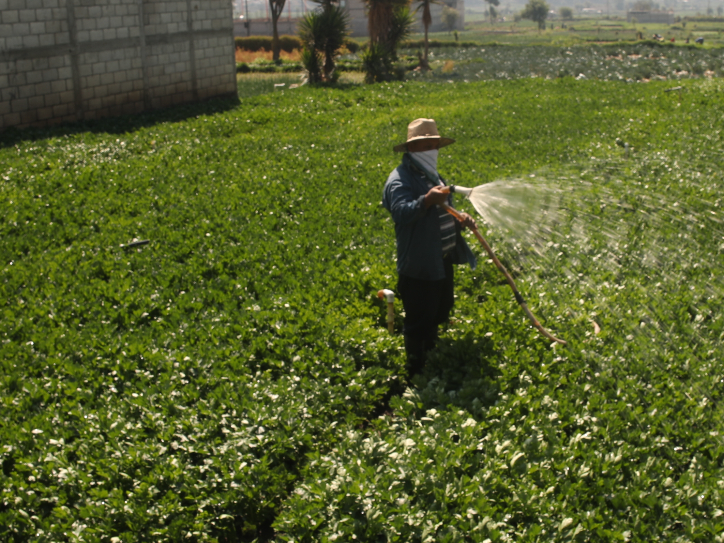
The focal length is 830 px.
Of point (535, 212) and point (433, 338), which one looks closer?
point (433, 338)

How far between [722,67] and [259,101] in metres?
27.5

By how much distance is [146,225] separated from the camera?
39.9 feet

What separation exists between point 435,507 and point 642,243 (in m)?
6.57

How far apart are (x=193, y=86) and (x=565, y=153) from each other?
15521 millimetres

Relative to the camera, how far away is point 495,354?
7.96m

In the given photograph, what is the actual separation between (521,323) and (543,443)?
2.37 metres

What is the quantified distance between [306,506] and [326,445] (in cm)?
102

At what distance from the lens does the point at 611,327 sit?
8.29 m

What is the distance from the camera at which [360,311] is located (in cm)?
923

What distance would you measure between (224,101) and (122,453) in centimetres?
2328

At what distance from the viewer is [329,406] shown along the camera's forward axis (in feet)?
24.1

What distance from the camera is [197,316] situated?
29.6 feet

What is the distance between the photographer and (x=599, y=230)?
11.8m

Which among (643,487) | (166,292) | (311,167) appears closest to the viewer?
(643,487)

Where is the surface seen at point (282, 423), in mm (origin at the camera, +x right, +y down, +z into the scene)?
(-624, 1223, 6922)

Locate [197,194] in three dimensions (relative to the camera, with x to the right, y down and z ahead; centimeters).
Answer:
(-269, -130, 1415)

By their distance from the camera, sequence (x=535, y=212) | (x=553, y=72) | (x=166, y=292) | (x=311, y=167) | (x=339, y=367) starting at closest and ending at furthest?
1. (x=339, y=367)
2. (x=166, y=292)
3. (x=535, y=212)
4. (x=311, y=167)
5. (x=553, y=72)

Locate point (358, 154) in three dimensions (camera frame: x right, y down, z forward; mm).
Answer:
(-48, -2489, 17668)

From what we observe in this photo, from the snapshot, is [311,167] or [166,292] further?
[311,167]

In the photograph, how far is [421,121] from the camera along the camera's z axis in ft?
24.1

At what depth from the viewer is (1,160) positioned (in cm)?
1732

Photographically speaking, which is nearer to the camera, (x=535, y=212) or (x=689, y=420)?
(x=689, y=420)
